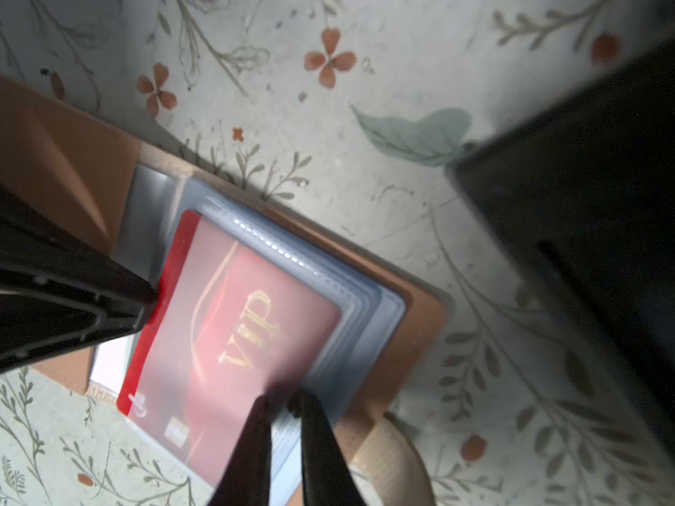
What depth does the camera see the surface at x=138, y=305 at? 8.4 cm.
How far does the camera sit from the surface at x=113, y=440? 13.0 cm.
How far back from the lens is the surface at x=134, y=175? 8.7 cm.
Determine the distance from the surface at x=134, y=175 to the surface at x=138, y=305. 3.9 cm.
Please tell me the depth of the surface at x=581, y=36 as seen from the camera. 7.1 cm.
